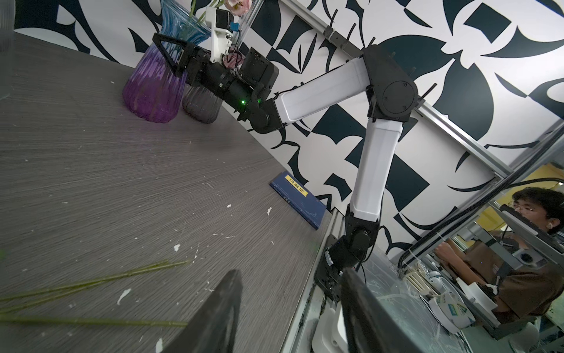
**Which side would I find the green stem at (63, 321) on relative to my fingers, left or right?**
Should be left.

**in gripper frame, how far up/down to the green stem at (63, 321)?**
The gripper should go 3.7 in down.

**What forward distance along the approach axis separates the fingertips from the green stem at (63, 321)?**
1.4 in forward.

